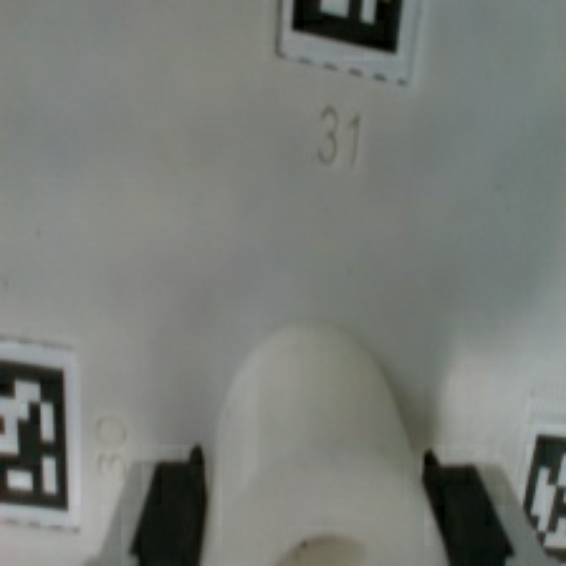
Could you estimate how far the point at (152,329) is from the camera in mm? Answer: 81 millimeters
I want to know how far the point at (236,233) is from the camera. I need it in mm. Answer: 78 millimeters
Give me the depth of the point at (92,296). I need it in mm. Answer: 79 millimeters
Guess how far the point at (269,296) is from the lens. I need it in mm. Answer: 81 millimeters
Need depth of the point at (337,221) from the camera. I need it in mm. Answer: 78 millimeters
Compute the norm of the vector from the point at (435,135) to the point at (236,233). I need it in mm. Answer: 39 millimeters
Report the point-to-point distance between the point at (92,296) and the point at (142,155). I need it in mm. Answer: 20 millimeters
